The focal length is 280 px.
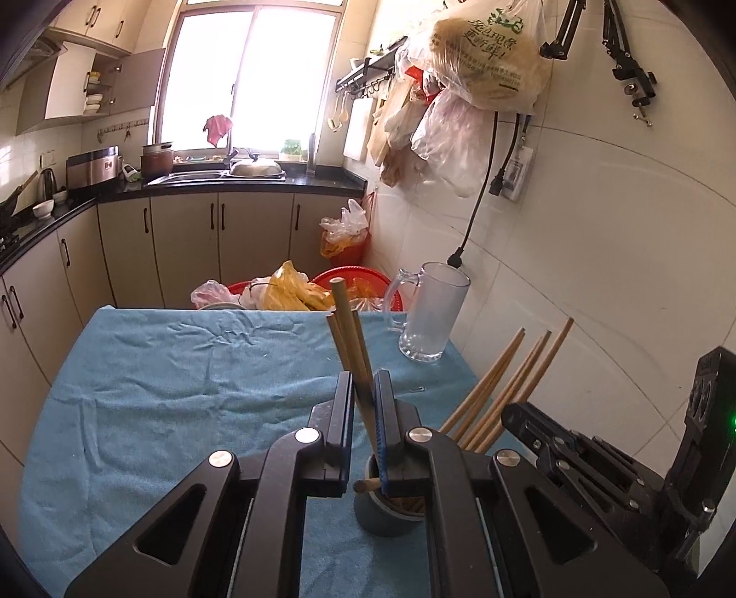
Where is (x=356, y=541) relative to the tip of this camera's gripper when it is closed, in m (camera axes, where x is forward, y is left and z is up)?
(0.078, 0.009, -0.197)

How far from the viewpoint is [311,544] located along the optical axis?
0.196 meters

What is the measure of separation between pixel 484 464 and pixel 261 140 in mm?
1959

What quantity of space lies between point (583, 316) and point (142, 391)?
0.664 meters

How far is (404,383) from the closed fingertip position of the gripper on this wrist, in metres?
0.297

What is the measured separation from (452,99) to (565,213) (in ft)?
1.105

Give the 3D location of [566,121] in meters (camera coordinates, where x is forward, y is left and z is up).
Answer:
(0.323, -0.357, 0.329)

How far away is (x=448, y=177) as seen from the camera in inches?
21.90

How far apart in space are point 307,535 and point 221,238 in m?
1.336

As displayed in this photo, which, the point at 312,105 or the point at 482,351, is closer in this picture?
the point at 482,351

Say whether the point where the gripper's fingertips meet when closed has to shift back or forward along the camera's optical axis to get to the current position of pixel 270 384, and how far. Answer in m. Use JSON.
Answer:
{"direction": "forward", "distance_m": 0.229}

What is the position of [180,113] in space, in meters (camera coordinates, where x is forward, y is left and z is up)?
(1.224, 1.219, 1.268)

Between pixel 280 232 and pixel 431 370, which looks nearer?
pixel 431 370

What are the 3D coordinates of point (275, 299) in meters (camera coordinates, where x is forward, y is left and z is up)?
(0.762, 0.252, 0.020)

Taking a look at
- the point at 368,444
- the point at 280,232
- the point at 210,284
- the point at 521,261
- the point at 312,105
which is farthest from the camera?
the point at 312,105

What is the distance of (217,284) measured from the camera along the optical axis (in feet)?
2.600

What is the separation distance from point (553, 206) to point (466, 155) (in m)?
0.237

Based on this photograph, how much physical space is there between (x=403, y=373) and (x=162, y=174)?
173.2 centimetres

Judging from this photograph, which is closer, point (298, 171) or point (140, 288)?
point (140, 288)

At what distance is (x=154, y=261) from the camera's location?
1.158m

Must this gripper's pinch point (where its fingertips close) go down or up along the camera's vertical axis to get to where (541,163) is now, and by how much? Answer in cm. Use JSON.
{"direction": "up", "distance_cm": 30.2}

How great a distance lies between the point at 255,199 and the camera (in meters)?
1.190

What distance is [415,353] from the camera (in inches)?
18.34

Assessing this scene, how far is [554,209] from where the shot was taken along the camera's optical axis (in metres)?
0.395

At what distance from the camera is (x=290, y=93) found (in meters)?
1.386

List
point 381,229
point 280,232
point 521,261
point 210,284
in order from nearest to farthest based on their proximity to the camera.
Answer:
point 521,261 → point 210,284 → point 381,229 → point 280,232

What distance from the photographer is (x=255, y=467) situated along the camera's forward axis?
65 millimetres
